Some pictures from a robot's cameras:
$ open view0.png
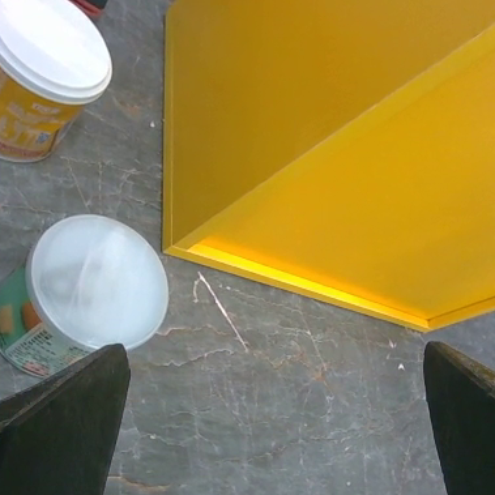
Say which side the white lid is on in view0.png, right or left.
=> left
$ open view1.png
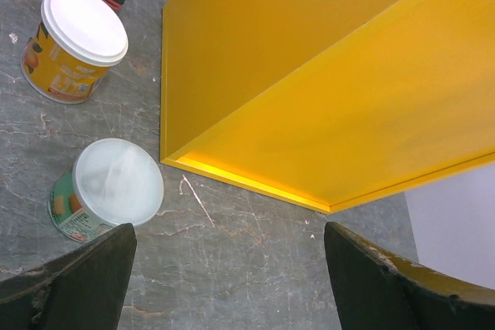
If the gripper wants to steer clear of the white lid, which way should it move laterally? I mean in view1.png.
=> right
